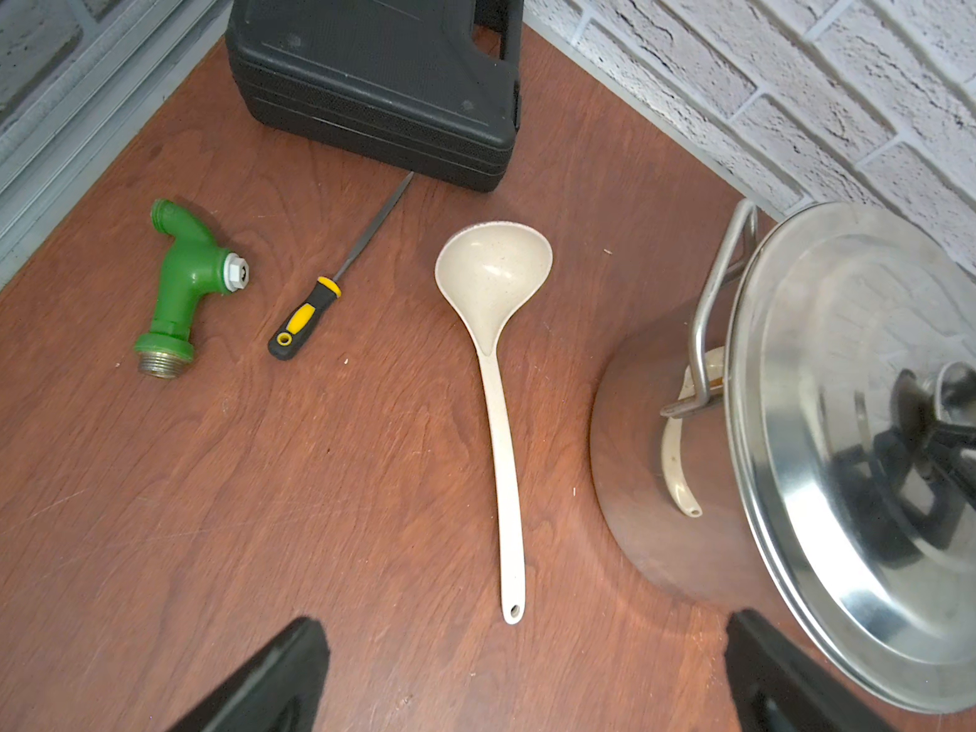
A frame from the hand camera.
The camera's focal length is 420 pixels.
**Question:** How far apart sideways are the gripper tips and the pot at (770, 500), and in what direction?
**Answer:** 110 millimeters right

**Question:** Where does the black case at (372, 76) sit laterally compared with the fingertips?
**Answer:** 103 millimeters left

**Question:** how far the green tap fitting at (201, 268) from gripper fingers
**Answer:** Approximately 291 millimeters

